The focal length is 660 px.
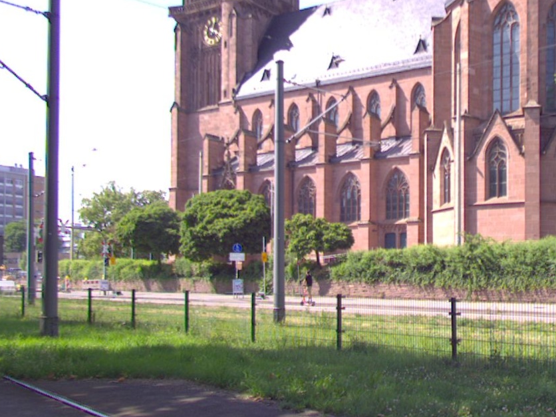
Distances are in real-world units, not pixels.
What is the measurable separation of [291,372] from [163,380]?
1.74 m

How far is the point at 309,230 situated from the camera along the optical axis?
45355mm

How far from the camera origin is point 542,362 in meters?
10.1

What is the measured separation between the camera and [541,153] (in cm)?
3948

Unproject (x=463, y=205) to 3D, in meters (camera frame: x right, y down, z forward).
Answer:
(11.97, -0.29, 41.94)

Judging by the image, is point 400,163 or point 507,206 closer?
point 507,206

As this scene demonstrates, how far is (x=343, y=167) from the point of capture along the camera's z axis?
62102 millimetres

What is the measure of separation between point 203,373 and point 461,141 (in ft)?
119

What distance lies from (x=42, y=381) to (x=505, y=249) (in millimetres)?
28021

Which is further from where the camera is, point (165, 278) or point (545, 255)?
point (165, 278)

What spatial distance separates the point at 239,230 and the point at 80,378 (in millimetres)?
40456

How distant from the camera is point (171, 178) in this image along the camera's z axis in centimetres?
8320

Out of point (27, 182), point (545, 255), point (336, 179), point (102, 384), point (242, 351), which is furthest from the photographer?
point (336, 179)

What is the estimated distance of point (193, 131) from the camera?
83.7m

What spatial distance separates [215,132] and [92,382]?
7265 centimetres

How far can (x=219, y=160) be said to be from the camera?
73.9 meters

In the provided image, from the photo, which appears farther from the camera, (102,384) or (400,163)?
(400,163)

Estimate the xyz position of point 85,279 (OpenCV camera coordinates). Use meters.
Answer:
(-19.31, 7.27, 73.10)

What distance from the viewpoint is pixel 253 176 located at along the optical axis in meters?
69.3

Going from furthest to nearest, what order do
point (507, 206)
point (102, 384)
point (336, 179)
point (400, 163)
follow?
point (336, 179) > point (400, 163) > point (507, 206) > point (102, 384)

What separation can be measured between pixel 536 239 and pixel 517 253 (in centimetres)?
697

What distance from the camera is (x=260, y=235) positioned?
51514 millimetres

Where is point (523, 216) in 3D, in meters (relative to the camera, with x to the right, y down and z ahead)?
(15.18, 0.38, 39.37)
